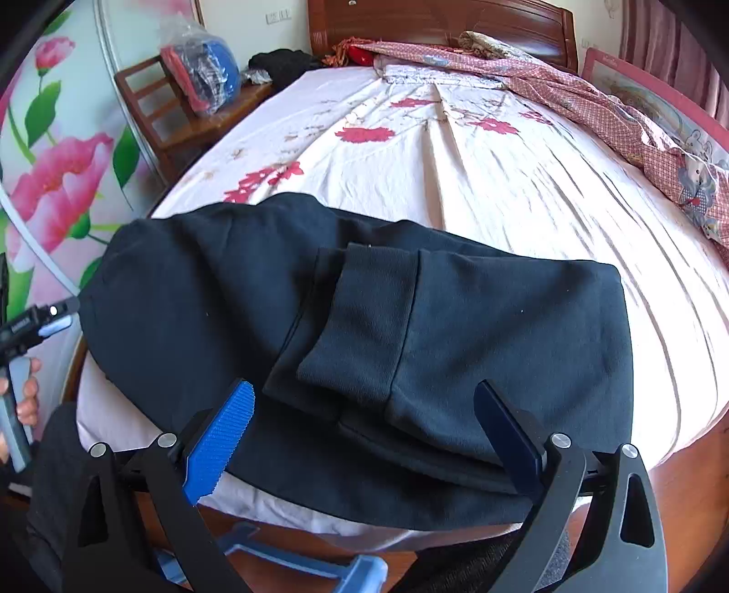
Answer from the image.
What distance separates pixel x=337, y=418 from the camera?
16 cm
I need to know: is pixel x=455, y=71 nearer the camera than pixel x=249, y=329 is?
No
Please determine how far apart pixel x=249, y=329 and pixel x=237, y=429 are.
10 cm
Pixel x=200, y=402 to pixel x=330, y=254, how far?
15 cm
